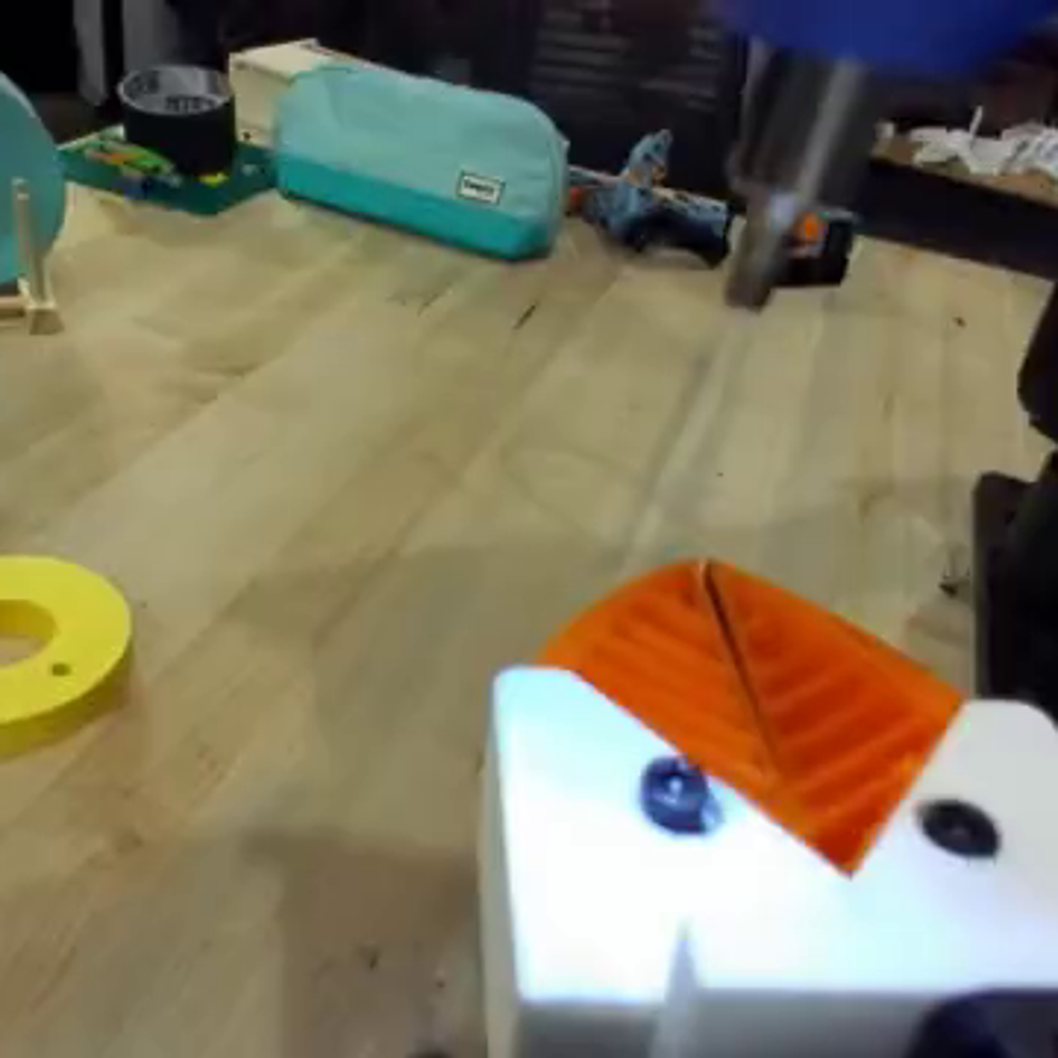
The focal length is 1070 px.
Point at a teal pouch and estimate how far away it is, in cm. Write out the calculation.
Pixel: (430, 157)
Edge pixels: (278, 120), (564, 191)
Size in pixels = sqrt((564 - 278)**2 + (191 - 120)**2) = 295 px
Actual size ~ 22.1 cm
Depth = focal length * actual size / size in pixels = 1070 * 22.1 / 295 = 80.2 cm
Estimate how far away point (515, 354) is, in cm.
64.9
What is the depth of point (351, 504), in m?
0.496
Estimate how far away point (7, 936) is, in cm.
30.2
